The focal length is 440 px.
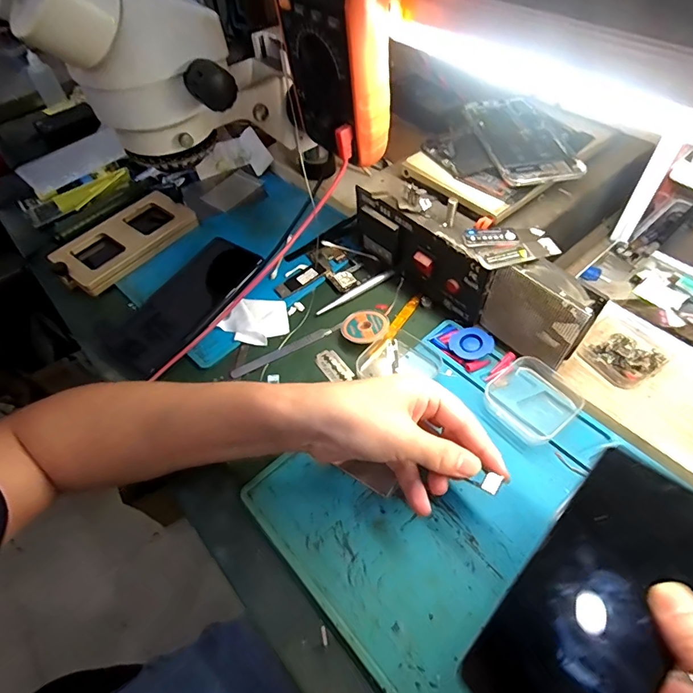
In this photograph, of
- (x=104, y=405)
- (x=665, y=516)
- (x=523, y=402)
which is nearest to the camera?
(x=665, y=516)

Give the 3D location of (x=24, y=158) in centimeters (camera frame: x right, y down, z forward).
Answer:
(-46.1, -27.0, 62.7)

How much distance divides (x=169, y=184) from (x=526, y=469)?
54.1cm

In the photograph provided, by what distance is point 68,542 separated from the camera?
1.082 meters

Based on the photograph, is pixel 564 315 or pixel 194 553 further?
pixel 194 553

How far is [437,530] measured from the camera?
1.034 ft

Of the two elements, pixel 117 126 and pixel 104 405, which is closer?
pixel 104 405

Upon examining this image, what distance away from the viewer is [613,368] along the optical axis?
0.382 m

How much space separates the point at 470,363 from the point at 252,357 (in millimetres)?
203

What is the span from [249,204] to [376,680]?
0.506m

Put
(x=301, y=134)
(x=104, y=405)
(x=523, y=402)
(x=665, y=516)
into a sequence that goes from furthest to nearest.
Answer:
(x=301, y=134) > (x=523, y=402) > (x=104, y=405) > (x=665, y=516)

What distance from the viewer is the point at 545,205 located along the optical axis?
39.5cm

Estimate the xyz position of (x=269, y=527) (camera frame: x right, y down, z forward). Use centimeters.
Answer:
(-5.7, 13.4, 32.3)

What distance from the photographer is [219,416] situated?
0.295 meters

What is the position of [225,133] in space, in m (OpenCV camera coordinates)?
(-0.167, -0.293, 0.602)

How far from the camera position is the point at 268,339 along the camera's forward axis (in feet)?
1.410

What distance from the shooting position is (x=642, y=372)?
14.92 inches

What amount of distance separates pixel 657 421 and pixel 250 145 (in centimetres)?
58.1

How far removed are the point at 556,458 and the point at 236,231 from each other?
1.340 ft

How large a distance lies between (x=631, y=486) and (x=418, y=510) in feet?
0.415

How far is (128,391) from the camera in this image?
318 mm

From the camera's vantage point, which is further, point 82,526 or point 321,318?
point 82,526

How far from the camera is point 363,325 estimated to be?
425 millimetres
